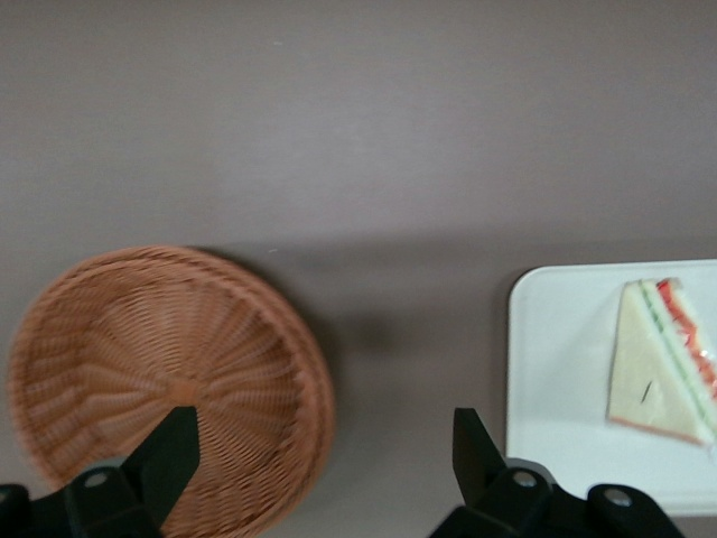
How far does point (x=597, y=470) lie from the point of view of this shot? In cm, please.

Somewhere near 44.4 centimeters.

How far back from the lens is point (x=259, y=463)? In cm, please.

It's 43.5 centimeters away.

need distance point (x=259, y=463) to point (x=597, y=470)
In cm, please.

Straight line: 34.6 centimeters.

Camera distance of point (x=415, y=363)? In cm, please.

Roughly 43.0 centimeters.

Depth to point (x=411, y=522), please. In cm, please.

The camera is 46.3 centimeters from point (x=411, y=522).

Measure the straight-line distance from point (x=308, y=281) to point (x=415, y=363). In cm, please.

Estimated: 13.2 centimeters.

